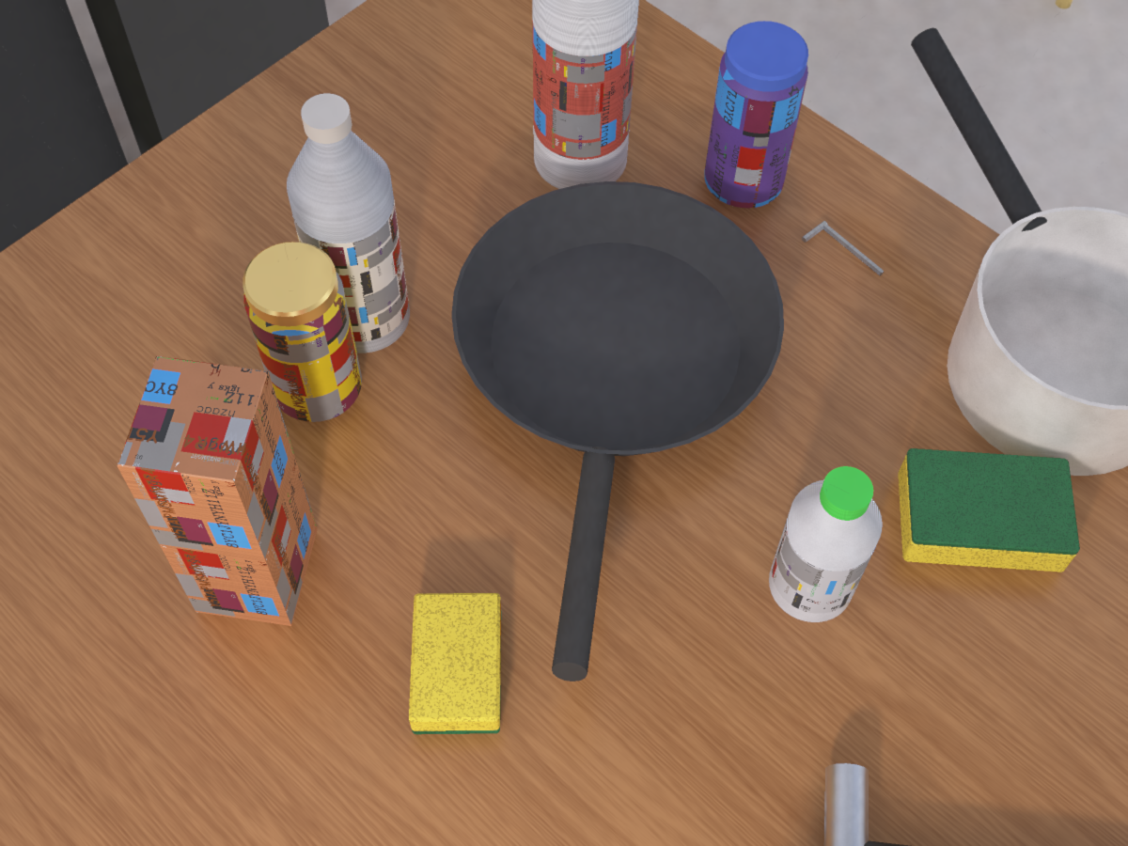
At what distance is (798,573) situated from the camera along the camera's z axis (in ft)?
2.952

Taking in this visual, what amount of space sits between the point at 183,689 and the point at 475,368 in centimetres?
29.3

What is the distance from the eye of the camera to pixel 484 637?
91.1cm

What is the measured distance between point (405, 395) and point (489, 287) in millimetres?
104

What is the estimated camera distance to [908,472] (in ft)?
3.186

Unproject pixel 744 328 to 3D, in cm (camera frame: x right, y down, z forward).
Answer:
(13.4, -7.1, 105.7)

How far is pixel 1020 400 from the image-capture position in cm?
96.1

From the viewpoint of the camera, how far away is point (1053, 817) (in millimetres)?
883

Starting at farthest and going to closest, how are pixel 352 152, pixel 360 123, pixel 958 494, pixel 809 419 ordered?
pixel 360 123, pixel 809 419, pixel 958 494, pixel 352 152

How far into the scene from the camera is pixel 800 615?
0.943 meters

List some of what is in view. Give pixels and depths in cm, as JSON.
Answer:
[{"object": "bottle", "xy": [351, 220], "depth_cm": 92.2}, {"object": "jar", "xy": [303, 330], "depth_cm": 92.2}]

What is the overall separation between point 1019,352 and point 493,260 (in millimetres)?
399

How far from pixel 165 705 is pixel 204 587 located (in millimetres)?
83

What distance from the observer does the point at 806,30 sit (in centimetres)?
251.5

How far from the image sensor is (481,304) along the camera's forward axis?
105.3 cm

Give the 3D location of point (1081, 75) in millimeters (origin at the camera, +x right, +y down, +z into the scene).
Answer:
(902, -606, 2467)

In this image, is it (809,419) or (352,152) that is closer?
(352,152)

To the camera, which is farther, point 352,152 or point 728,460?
point 728,460
